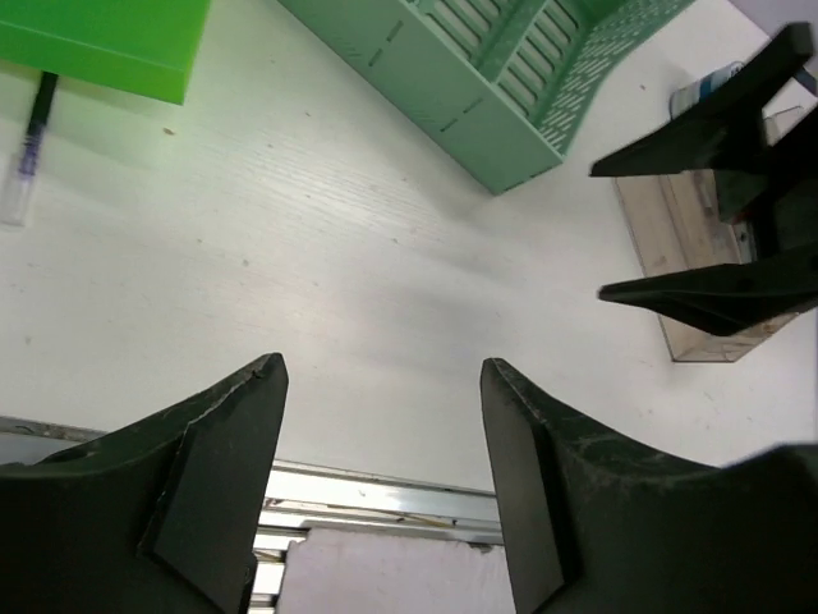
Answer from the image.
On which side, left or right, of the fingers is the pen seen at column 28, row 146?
The answer is left.
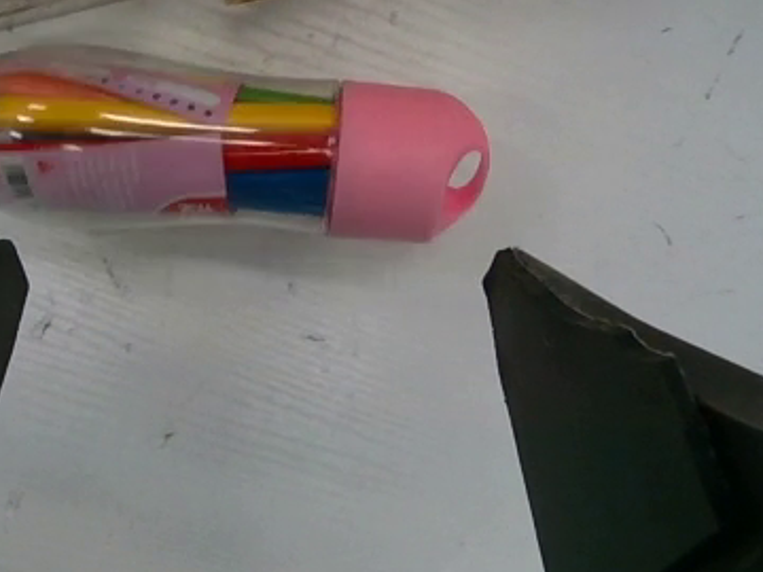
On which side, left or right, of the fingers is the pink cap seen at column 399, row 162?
The answer is right.
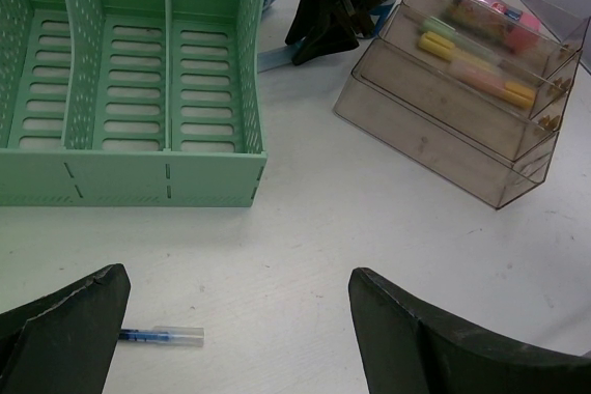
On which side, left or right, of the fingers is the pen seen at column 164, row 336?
The answer is left.
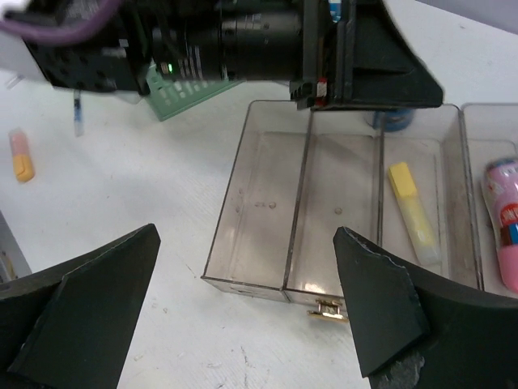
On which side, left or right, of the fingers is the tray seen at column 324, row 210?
The answer is right.
